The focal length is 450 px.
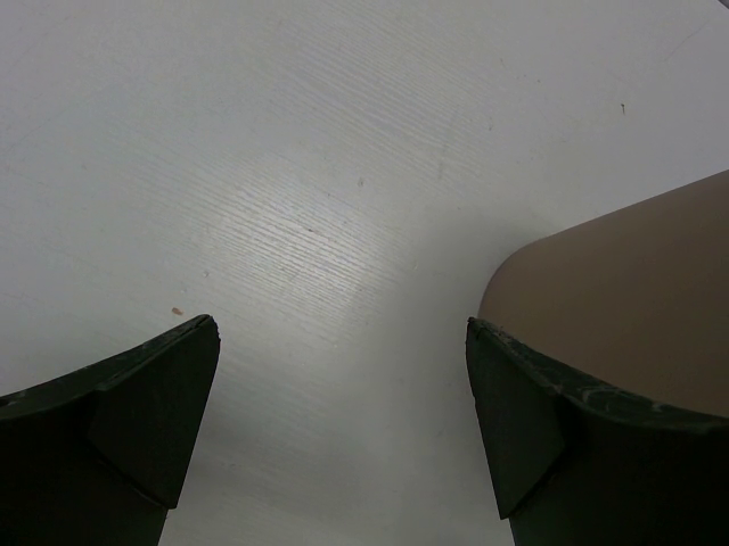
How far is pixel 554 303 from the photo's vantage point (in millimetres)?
247

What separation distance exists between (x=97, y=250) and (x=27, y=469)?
241 mm

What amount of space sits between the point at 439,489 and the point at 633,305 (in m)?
0.200

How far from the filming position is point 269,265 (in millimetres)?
300

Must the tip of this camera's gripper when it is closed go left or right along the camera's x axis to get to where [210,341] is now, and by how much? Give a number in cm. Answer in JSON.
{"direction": "left", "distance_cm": 4.1}

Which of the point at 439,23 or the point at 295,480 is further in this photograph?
the point at 439,23

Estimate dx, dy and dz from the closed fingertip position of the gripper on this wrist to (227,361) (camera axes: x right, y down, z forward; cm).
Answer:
(-7.8, 3.7, 13.8)

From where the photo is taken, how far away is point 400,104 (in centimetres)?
33.6

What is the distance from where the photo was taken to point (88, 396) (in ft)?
0.260

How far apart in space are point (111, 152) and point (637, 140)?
0.427m

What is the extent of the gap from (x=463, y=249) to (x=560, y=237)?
2.83 inches

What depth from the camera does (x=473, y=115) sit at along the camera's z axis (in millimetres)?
352

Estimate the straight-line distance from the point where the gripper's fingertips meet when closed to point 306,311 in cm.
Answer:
15.7

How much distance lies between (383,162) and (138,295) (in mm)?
190

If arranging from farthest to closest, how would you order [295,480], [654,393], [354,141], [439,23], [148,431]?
[439,23] > [354,141] > [295,480] > [654,393] > [148,431]

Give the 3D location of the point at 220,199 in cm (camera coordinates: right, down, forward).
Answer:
(-8.9, -5.1, 29.5)

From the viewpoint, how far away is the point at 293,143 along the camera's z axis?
31.1cm

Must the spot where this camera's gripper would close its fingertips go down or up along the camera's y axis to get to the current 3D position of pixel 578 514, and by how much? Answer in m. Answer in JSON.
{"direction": "down", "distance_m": 0.024}

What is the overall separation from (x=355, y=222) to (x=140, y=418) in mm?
237

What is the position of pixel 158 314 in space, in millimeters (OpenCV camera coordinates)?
(-124, 23, 279)

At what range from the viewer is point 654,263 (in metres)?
0.188

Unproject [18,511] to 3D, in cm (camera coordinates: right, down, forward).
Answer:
(-5.0, 3.5, 6.5)

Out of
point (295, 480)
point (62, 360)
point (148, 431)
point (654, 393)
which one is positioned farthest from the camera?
point (295, 480)

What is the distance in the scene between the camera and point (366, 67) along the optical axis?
33.1 cm

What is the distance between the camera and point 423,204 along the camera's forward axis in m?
0.334

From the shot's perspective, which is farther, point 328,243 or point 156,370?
point 328,243

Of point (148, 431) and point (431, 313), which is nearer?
point (148, 431)
